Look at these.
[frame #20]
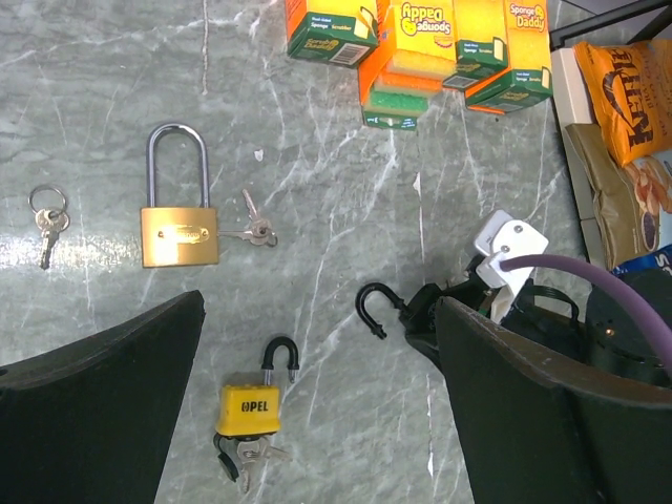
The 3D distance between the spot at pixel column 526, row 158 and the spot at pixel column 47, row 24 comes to 51.7 cm.
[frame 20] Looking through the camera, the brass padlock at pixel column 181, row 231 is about 31.7 cm away.
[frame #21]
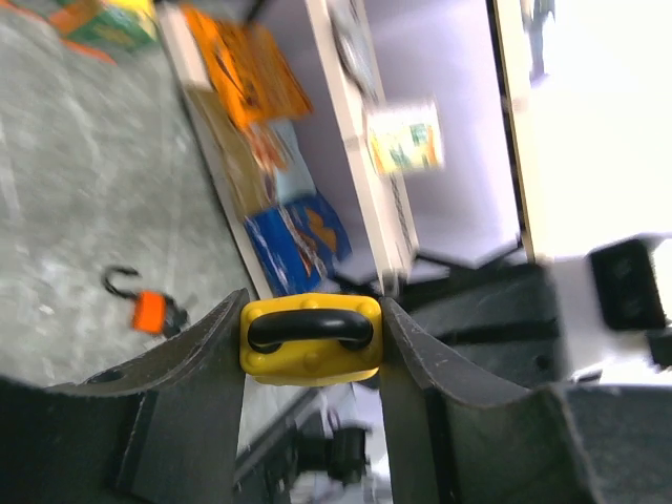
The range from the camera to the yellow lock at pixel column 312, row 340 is 12.7 cm.
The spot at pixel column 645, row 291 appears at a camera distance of 17.6 cm.
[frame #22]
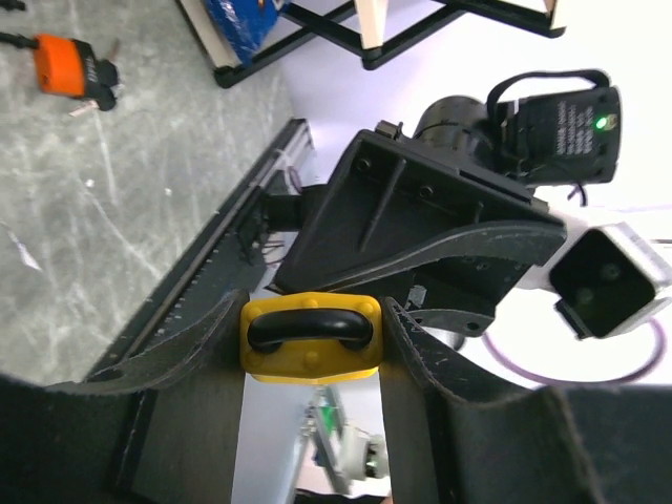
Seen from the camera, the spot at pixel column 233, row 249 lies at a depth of 60.6 cm.
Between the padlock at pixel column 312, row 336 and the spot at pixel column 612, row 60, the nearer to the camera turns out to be the padlock at pixel column 312, row 336.
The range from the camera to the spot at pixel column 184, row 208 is 49.9 cm.
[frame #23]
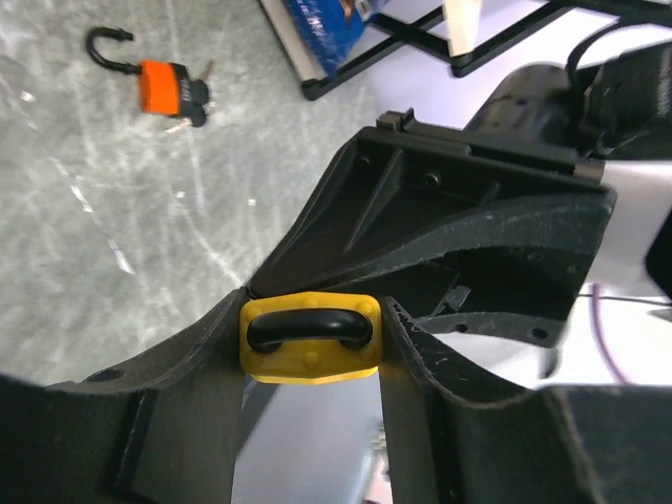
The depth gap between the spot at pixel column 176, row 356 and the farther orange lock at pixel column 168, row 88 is 26.6 cm.
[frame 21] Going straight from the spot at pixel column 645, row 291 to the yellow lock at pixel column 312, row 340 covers 15.0 cm.
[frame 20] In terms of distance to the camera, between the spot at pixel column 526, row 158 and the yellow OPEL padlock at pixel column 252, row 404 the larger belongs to the spot at pixel column 526, row 158.
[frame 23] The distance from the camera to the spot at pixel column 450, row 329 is 18.1 cm.
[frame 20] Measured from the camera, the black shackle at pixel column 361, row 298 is 40.1 cm away.
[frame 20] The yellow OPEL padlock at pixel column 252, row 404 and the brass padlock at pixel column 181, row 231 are 14.7 cm apart.
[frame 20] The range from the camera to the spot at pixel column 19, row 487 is 6.8 cm.
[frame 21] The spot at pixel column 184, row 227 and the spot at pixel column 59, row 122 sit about 18.4 cm from each other.
